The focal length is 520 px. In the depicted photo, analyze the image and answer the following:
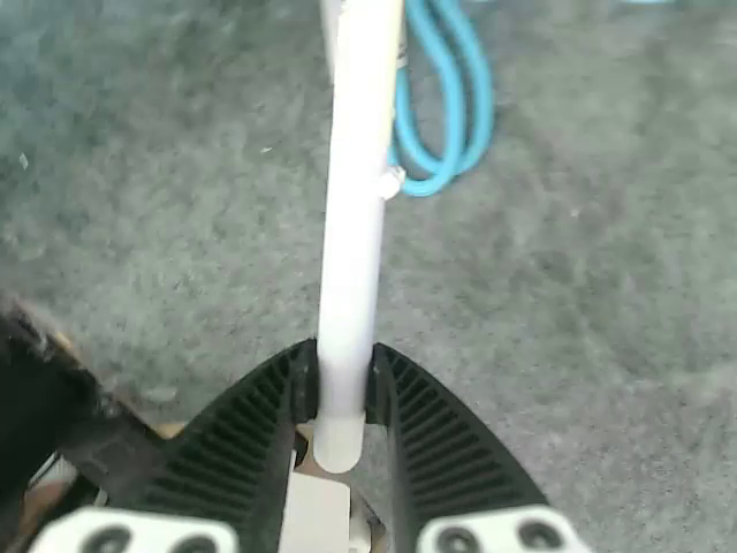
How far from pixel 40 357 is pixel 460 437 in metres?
0.199

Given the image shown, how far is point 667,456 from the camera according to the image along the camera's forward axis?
0.809ft

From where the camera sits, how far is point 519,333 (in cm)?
22.5

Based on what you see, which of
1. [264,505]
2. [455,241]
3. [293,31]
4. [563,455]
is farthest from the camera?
[563,455]

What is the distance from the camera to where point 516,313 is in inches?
8.77

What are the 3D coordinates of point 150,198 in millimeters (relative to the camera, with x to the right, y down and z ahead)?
(-90, -31, 205)

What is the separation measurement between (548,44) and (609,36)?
0.074 feet

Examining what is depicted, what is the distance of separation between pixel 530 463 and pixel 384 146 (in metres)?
0.196

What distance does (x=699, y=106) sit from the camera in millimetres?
200

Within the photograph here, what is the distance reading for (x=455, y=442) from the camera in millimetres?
96

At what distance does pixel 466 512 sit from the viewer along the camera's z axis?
8.2cm

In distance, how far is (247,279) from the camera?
0.216 metres

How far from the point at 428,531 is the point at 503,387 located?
0.164 m

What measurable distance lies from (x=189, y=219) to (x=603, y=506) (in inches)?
9.22

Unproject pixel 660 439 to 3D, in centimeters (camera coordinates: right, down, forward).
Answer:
(13.1, 7.6, 24.3)

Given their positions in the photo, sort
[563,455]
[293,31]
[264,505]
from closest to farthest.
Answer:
[264,505] < [293,31] < [563,455]

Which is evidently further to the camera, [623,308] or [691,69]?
[623,308]

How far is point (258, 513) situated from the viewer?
0.267ft

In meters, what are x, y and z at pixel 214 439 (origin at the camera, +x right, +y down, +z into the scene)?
(-0.029, 0.029, 0.093)

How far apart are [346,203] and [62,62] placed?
0.496ft

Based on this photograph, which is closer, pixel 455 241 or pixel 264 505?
pixel 264 505

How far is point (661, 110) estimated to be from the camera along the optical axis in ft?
0.655
